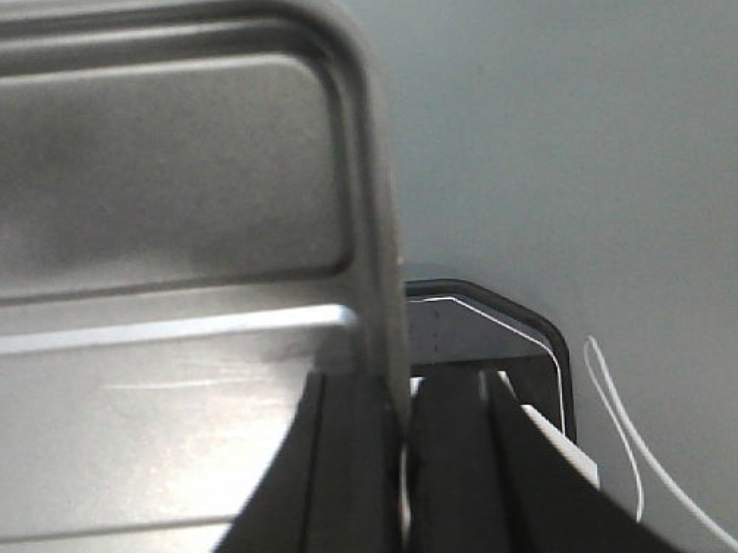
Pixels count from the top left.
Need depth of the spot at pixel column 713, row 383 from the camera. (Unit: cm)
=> 105.0
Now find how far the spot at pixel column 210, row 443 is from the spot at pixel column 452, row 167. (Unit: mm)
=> 879
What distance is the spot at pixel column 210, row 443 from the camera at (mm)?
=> 141
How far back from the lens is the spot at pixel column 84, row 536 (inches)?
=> 5.8
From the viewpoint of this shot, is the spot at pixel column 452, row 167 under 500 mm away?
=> Nope.
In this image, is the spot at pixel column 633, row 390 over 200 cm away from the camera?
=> Nope.
